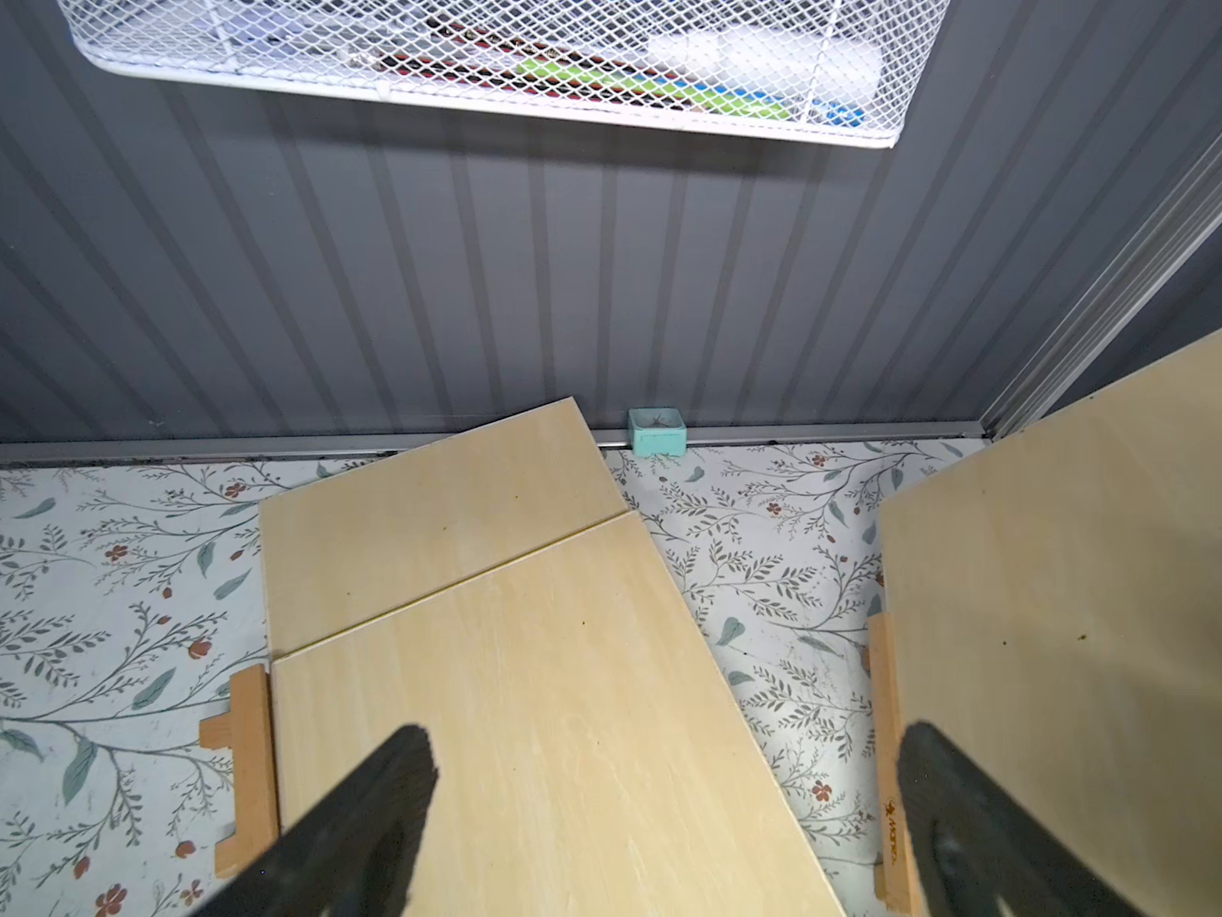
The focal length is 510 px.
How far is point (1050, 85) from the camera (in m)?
0.392
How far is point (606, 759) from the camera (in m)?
0.353
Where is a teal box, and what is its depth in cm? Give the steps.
Pixel: (655, 425)
Edge pixels: (629, 432), (686, 432)
Apparent span = 686 - 629 = 57 px
Physical span ~ 6.1 cm
Depth = focal length * physical span / apparent span = 510 * 6.1 / 57 = 54.6 cm
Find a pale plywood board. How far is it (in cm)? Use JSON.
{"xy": [375, 536], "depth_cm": 43.9}
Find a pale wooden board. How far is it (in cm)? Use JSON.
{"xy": [1179, 523], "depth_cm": 24.3}
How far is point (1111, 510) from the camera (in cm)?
27.5
